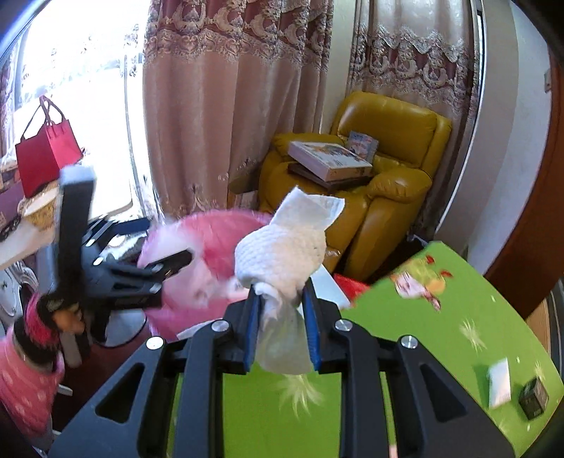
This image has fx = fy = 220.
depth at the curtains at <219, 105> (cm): 95.2
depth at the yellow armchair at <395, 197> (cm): 81.5
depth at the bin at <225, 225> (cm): 38.1
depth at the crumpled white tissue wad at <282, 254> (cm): 11.1
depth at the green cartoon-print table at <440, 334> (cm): 22.8
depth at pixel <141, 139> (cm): 87.9
